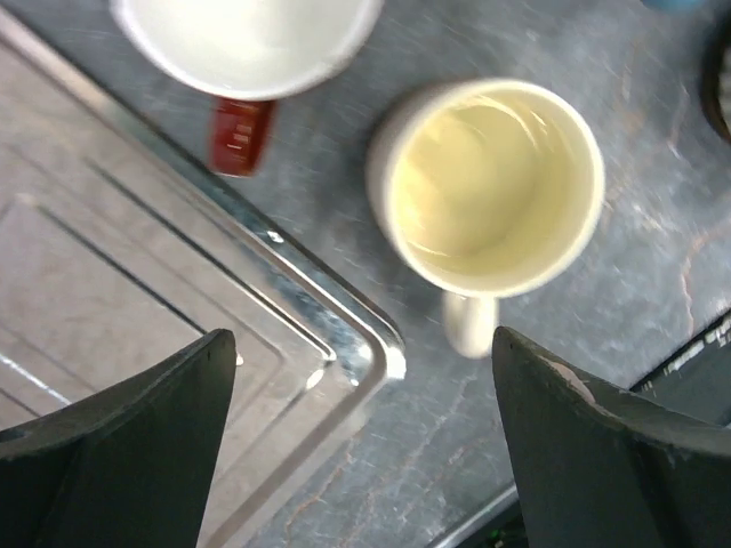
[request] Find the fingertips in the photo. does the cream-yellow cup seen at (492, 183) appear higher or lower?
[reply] higher
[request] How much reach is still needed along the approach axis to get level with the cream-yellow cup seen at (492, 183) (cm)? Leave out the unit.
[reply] 14.3
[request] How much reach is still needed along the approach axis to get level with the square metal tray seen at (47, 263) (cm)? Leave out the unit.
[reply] 12.7
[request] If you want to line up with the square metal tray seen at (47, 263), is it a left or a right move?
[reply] left
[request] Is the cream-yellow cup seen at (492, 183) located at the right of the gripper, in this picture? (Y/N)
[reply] Y
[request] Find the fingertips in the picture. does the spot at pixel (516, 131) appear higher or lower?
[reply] higher
